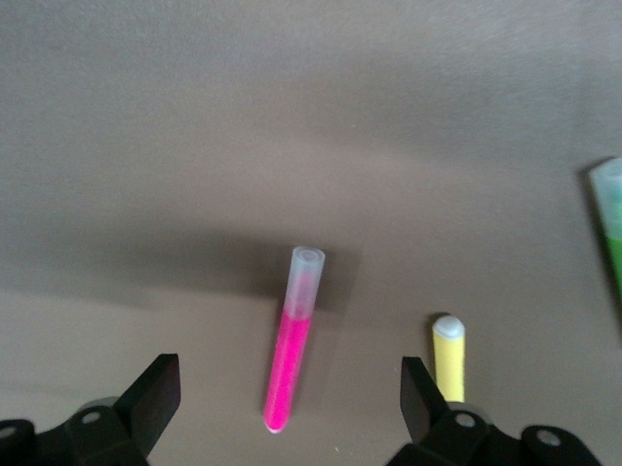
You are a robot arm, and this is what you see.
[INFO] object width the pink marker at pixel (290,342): 0.016 m
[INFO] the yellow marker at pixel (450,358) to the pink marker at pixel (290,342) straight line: 0.090 m
